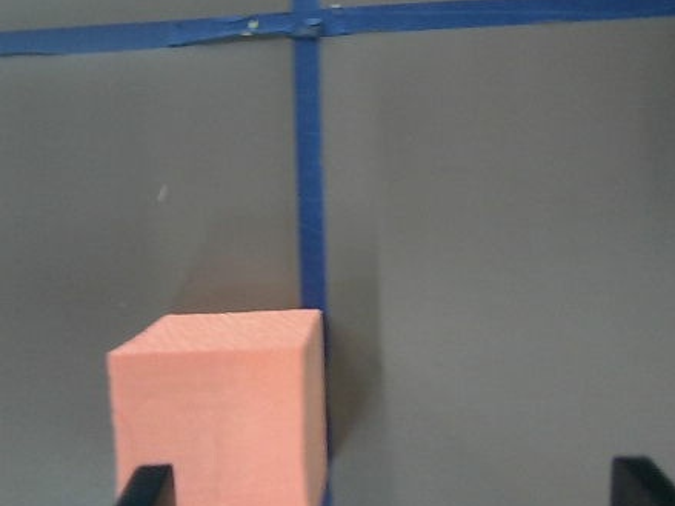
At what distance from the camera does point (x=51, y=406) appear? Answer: 279 mm.
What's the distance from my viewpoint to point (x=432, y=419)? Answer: 274 mm.
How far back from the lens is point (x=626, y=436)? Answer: 272 mm.
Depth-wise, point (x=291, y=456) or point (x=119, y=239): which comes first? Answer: Point (x=291, y=456).
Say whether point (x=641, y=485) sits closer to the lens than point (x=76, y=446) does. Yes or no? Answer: Yes.
